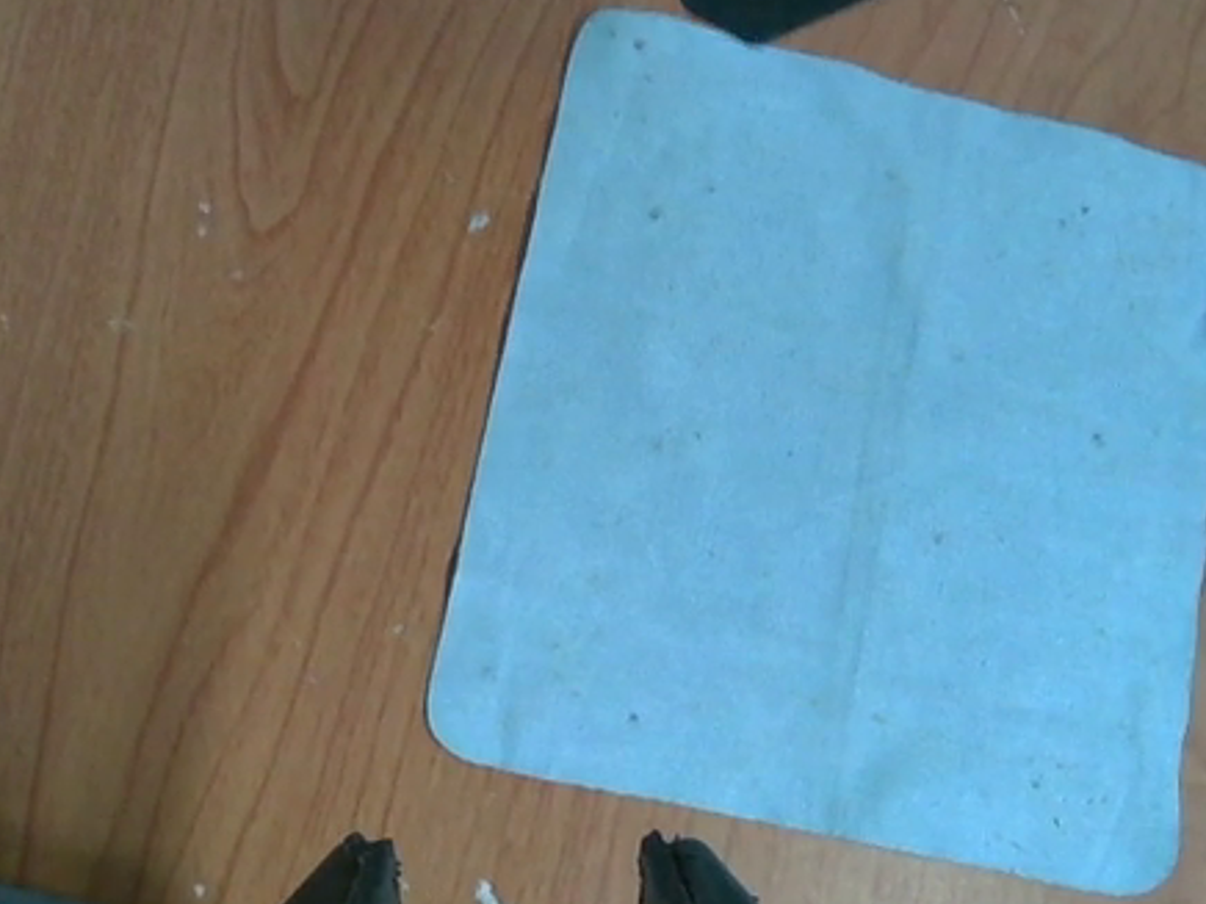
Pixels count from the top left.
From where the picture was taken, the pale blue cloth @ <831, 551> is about 19.2 centimetres away.
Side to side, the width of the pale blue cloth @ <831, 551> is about 13.5 centimetres.
